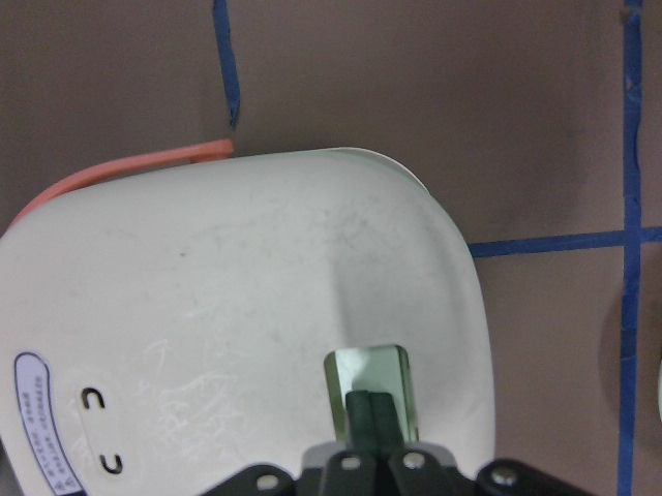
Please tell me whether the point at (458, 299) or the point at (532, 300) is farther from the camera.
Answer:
the point at (532, 300)
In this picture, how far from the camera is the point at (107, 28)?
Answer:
31.4 centimeters
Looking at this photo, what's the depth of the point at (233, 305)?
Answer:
14.9 centimeters
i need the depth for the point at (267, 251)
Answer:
14.6 centimeters
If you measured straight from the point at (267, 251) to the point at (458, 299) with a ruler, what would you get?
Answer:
6.1 centimeters
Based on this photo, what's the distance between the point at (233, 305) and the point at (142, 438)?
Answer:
6.0 centimeters
